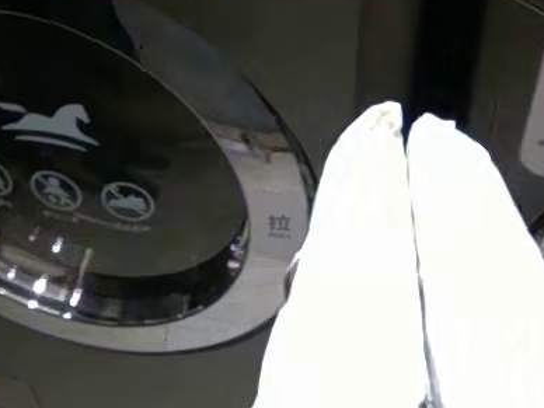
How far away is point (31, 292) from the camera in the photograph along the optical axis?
1.063 m

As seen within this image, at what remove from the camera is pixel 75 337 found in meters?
1.108

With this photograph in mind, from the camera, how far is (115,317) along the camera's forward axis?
106.5cm

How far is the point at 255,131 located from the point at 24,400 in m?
0.702

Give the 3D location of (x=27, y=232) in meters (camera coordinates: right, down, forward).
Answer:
(-0.261, 0.029, 1.006)

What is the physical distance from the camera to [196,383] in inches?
45.58

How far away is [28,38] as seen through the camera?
0.804 meters

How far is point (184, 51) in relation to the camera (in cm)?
75.2

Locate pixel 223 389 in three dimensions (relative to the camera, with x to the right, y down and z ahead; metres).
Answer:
(-0.059, 0.230, 1.157)

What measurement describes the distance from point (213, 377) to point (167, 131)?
0.409 meters

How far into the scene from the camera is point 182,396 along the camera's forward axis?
1.191 metres

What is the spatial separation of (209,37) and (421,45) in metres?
0.168

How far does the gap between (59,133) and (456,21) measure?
38.6cm

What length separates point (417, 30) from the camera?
712mm

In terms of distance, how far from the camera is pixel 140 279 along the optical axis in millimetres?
1032

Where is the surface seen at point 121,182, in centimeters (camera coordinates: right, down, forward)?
(-14.5, -2.1, 91.0)
